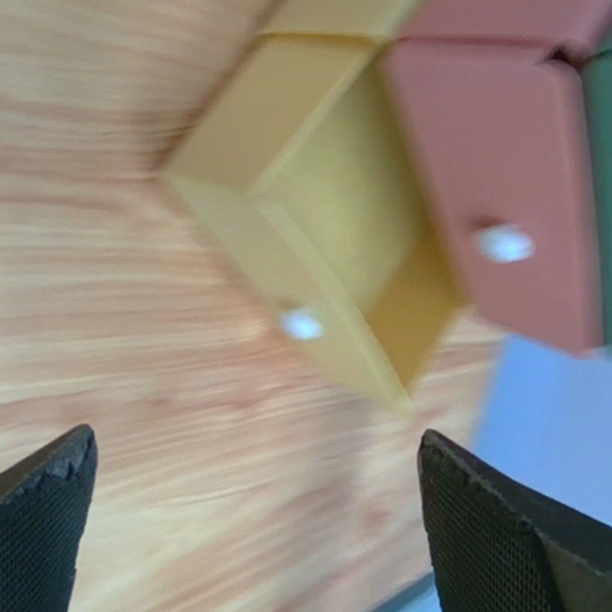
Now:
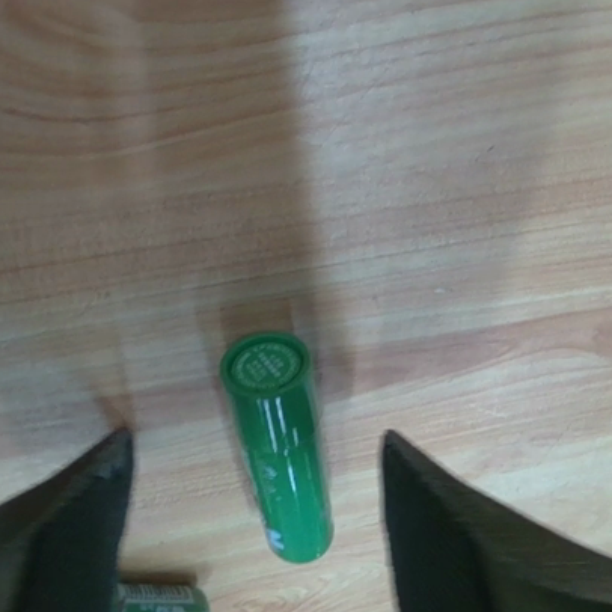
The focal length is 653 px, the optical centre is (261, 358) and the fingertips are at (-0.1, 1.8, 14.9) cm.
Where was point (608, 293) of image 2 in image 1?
[58, 385]
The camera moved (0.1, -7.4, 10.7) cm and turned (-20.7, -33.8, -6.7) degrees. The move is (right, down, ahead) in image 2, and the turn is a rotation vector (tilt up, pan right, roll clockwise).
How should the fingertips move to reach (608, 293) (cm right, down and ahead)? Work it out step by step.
Same point in image 1: (58, 385)
Lens distortion: small
With the camera's turn undone = (58, 385) rotated by (20.7, 33.8, 6.7) degrees = (472, 133)
Disparity in y = 133 − 293 = -160 px
Pixels from centre = 133 − 358 = -225 px
Depth = (focal length × move down − pixels from centre × move ahead) / disparity = (653 × (-7.4) − (-225) × 10.7) / (-160) = (-4832.2 − (-2407.5)) / (-160) = -2424.7 / (-160) = 15.2 cm
Right of the camera = (x − centre x) × depth / focal length = (608 − 261) × 15.2 / 653 = 8.1 cm
Down from the camera = (y − centre y) × depth / focal length = (293 − 358) × 15.2 / 653 = -1.5 cm
Offset = (right, down, depth) − fingertips = (8.1, -1.5, 15.2) − (-0.1, 1.8, 14.9) = (8.2, -3.3, 0.3) cm
If I closed now, would that point be between the fingertips? no
